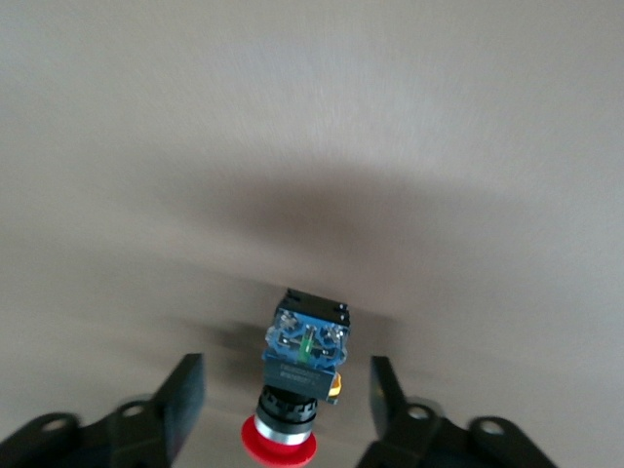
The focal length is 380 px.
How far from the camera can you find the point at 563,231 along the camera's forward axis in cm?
17.7

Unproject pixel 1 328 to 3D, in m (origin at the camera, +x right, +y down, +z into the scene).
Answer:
(-0.173, 0.051, 0.206)

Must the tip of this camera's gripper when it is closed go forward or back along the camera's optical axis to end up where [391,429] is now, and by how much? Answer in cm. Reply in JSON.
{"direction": "back", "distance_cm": 6.0}

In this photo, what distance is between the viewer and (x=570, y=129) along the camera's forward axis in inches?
6.61

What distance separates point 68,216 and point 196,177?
7.1cm

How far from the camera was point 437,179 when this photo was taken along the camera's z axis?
176mm

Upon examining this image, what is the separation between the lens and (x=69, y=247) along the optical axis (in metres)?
0.194

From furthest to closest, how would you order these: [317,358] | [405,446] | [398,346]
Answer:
[398,346]
[317,358]
[405,446]

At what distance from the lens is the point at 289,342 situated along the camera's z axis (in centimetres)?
16.7

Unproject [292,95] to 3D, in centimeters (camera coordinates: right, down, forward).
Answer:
(-1.0, -6.4, 17.2)

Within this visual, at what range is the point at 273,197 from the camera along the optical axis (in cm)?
18.2

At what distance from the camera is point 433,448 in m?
0.100

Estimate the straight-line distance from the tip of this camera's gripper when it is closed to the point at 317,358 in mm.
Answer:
14

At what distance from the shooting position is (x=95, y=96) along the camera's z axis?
17.8cm

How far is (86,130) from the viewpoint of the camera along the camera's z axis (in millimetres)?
181

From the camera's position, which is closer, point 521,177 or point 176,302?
point 521,177

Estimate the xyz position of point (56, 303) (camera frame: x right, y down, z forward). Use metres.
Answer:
(-0.139, 0.037, 0.201)

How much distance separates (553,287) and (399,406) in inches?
4.56

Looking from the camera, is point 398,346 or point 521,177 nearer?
point 521,177

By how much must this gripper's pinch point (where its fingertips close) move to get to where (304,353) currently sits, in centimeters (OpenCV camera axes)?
(0.6, -0.8, 0.3)

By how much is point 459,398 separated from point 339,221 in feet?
0.373

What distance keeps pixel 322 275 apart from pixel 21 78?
172 mm

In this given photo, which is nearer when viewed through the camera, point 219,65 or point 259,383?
point 219,65

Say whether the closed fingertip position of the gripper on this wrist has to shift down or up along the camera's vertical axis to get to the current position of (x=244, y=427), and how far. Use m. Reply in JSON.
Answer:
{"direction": "down", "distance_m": 0.037}

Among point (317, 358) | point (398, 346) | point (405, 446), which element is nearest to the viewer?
point (405, 446)

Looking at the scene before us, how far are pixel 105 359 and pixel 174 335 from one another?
43mm

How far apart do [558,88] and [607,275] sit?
9.2cm
